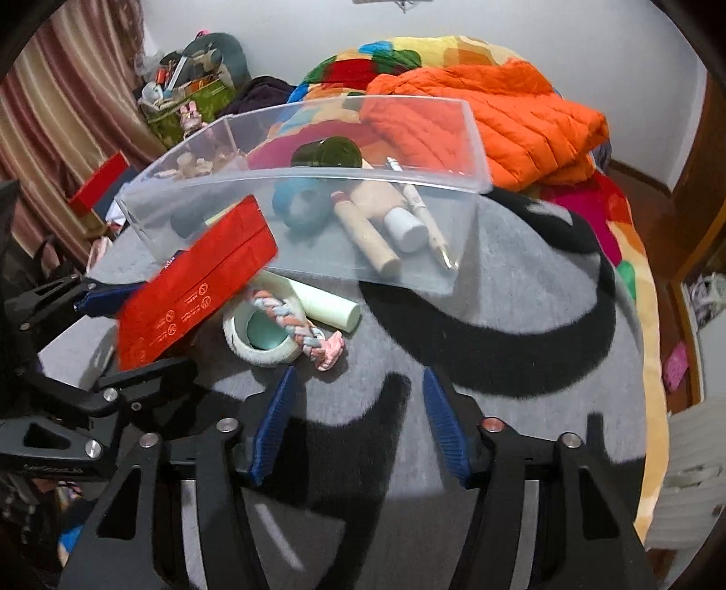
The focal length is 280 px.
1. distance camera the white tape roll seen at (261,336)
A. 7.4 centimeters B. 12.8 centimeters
B. 12.8 centimeters
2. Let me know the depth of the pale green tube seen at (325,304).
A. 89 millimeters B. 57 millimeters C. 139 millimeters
C. 139 millimeters
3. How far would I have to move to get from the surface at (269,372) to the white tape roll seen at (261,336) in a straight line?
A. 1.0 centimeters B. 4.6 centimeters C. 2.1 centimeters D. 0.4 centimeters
C. 2.1 centimeters
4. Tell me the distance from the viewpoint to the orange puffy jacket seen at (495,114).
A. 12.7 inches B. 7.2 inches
A. 12.7 inches
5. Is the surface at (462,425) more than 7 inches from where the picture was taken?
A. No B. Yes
A. No
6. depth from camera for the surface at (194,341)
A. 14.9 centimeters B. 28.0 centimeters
A. 14.9 centimeters
